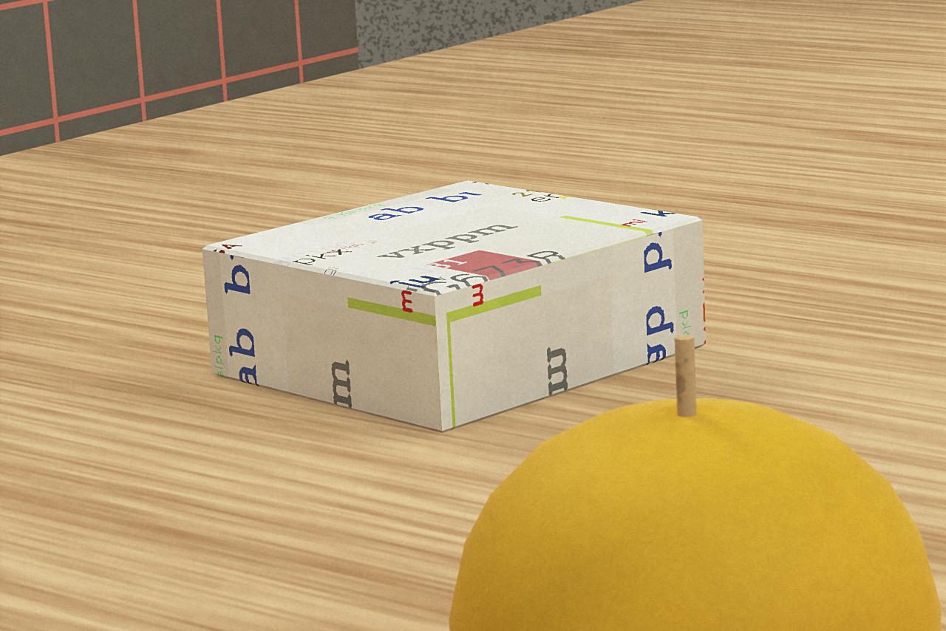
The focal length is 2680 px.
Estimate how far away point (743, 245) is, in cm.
68.1
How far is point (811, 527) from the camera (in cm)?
32.3
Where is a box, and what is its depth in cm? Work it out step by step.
Pixel: (454, 301)
Endpoints: (211, 366), (702, 245)
Apparent size = sqrt((702 - 211)**2 + (366 - 245)**2) = 506 px
Real size ~ 11.0 cm
Depth = focal length * real size / apparent size = 2680 * 11.0 / 506 = 58.3 cm
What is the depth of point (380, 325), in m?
0.543
